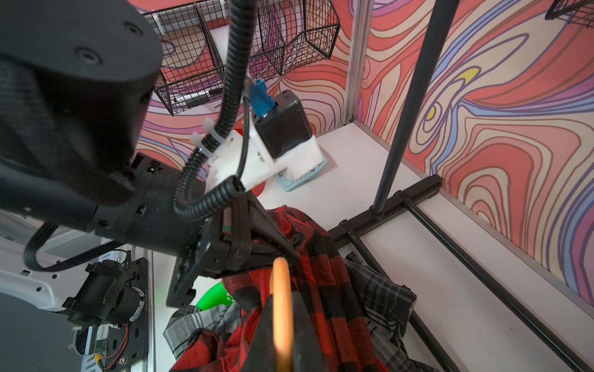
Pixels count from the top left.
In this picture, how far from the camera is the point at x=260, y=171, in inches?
5.6 inches.
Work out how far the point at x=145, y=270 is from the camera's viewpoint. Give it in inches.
18.8 inches.
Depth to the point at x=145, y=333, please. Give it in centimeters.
39.8 centimeters.
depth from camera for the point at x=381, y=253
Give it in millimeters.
452 millimeters.
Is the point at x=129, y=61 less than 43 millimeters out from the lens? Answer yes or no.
No.
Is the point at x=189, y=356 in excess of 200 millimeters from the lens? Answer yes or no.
Yes.
